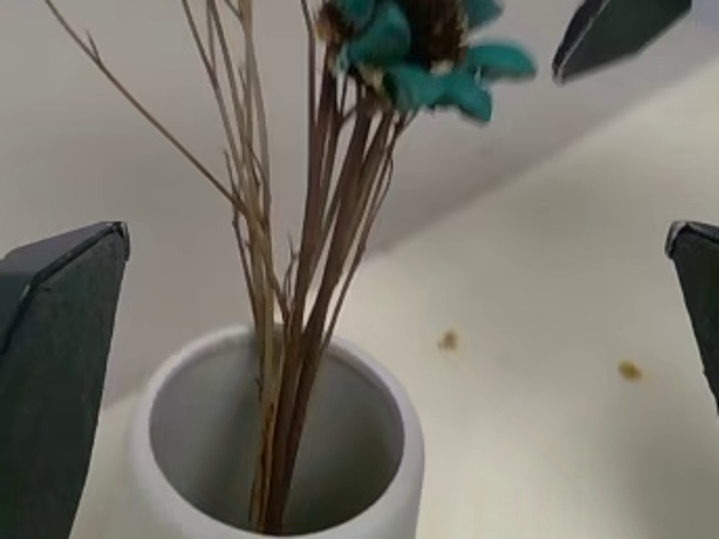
Find the distance between the spot at pixel (116,239) and the camera.
1. 7.4 in
2. 3.9 in
3. 14.0 in
4. 26.5 in
Answer:
2
Which lies at the greater depth: the spot at pixel (435,241) or the spot at pixel (490,391)?
1. the spot at pixel (435,241)
2. the spot at pixel (490,391)
Answer:
1
between the spot at pixel (42,255) and the spot at pixel (498,366) which is further from camera
1. the spot at pixel (42,255)
2. the spot at pixel (498,366)
Answer:
2
Say how far the spot at pixel (76,370) is from the spot at pixel (42,255).
Answer:
0.5 in.
the spot at pixel (435,316) or the spot at pixel (76,370) nearer to camera
1. the spot at pixel (435,316)
2. the spot at pixel (76,370)
Answer:
2
Calculate the distance from the spot at pixel (116,239) to the spot at pixel (435,241).
1. 7.1 in
2. 13.6 in
Answer:
2
